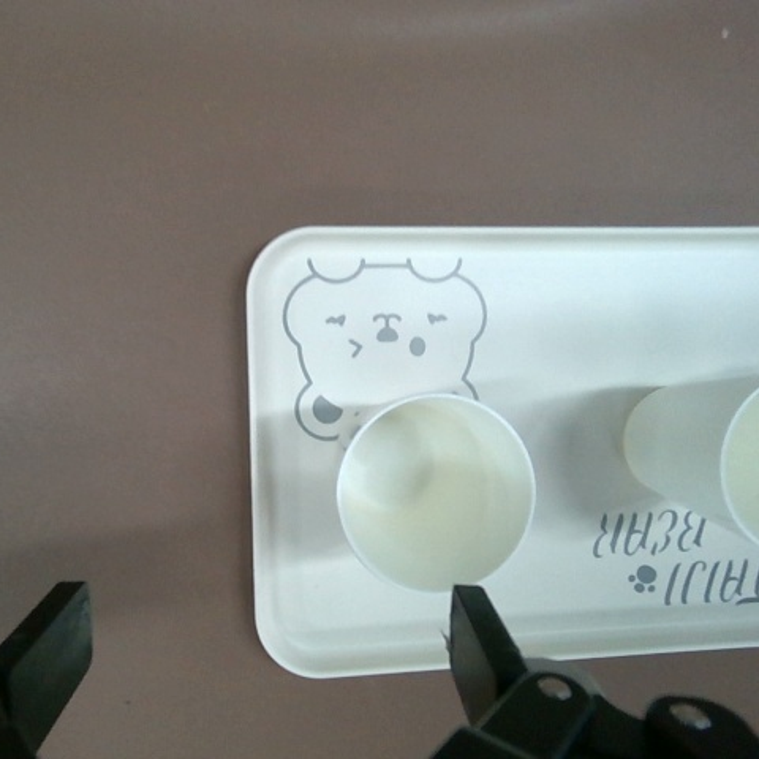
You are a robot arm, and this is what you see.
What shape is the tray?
It looks rectangular with rounded corners.
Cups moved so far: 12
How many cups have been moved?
12 cups have been moved so far.
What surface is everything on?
Everything is on a plain brown surface.
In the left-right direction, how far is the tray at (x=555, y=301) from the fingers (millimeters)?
right 138 mm
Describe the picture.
Two white cups sit on a white tray with a cartoon bear on it, on a brown surface, with black gripper fingers at the bottom edge.
